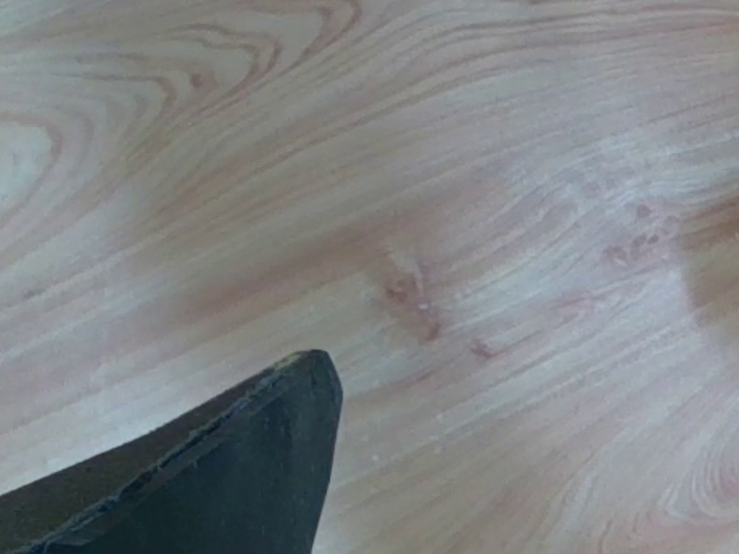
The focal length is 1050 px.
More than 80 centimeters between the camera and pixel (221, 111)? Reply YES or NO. NO
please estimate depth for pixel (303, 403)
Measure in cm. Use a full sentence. The camera depth at pixel (303, 403) is 14.0 centimeters.
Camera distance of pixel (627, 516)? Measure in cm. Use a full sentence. In camera coordinates, pixel (627, 516) has a depth of 39.3 centimeters.
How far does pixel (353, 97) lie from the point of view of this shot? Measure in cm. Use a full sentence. From where the picture was taken, pixel (353, 97) is about 36.1 centimeters away.
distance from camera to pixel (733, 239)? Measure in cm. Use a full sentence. From the lens, pixel (733, 239) is about 38.5 centimeters away.
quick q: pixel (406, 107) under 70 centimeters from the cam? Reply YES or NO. YES
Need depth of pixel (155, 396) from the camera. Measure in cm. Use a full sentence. The z-distance from the camera to pixel (155, 396) is 36.5 centimeters.
